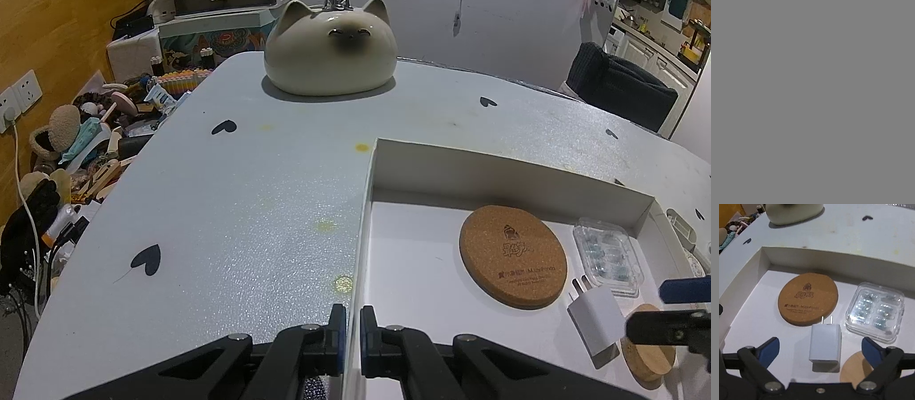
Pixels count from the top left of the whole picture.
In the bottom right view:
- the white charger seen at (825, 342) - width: 0.037 m
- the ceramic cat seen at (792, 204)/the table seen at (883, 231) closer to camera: The table
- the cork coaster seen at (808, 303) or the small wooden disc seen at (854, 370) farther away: The cork coaster
